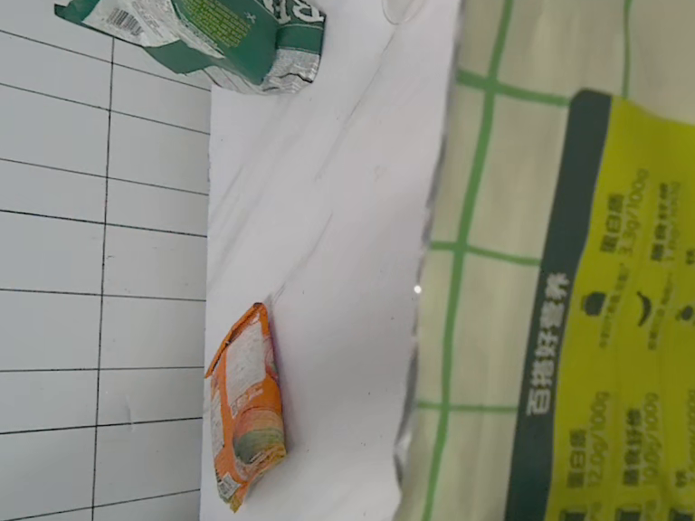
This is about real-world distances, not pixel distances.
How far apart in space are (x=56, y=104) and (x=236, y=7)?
0.320 metres

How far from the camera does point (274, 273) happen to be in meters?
0.649

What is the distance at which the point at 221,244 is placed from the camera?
0.783 meters

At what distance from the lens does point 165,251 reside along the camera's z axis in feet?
2.687

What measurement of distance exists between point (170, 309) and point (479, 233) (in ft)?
2.506

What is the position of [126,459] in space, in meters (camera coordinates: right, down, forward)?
(-0.237, 0.213, 0.783)

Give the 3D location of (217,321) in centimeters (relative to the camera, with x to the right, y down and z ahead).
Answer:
(-13.7, 6.7, 76.6)

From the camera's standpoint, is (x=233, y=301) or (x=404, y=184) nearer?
(x=404, y=184)

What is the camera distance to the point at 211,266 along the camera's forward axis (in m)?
0.805

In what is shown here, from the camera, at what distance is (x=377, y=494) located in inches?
18.08

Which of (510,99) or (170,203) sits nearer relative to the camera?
(510,99)

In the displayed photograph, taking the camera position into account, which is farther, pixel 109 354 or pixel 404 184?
pixel 109 354

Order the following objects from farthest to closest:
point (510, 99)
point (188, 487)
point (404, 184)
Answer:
point (188, 487), point (404, 184), point (510, 99)

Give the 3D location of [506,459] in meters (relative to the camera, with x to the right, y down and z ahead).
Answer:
(0.023, 0.027, 0.085)

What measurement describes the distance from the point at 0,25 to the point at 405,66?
1.624 feet

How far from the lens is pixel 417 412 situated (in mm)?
85

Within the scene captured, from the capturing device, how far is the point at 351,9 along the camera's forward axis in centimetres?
57.0

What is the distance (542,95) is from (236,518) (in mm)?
661

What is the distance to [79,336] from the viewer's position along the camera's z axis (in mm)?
772

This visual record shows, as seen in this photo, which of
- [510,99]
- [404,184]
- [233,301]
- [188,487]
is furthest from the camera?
[188,487]

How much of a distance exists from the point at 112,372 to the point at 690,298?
30.07 inches

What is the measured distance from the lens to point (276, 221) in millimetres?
657

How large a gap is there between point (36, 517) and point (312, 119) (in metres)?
0.488
